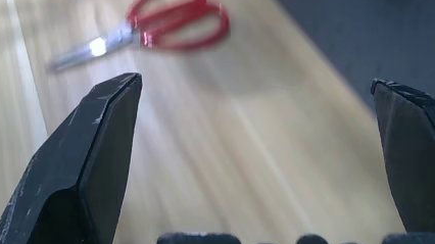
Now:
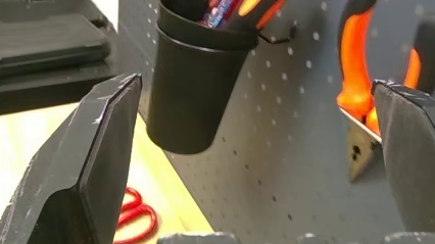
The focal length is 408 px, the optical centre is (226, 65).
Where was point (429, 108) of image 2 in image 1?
on the gripper
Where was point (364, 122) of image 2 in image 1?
out of view
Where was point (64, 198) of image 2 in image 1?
on the gripper
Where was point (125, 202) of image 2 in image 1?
[183, 0]
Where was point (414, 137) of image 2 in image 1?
on the gripper
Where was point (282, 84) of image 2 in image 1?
out of view
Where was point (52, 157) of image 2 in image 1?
on the gripper
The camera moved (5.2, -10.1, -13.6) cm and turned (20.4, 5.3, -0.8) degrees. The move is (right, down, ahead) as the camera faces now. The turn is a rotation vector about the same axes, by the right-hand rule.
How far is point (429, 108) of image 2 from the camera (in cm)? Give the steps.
Same point in image 1: it moves with the camera, so can't triangulate
Depth by eye ≈ 10.1 cm
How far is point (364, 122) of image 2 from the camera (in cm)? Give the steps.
Same point in image 1: out of view, so can't triangulate
Depth by eye ≈ 24.5 cm
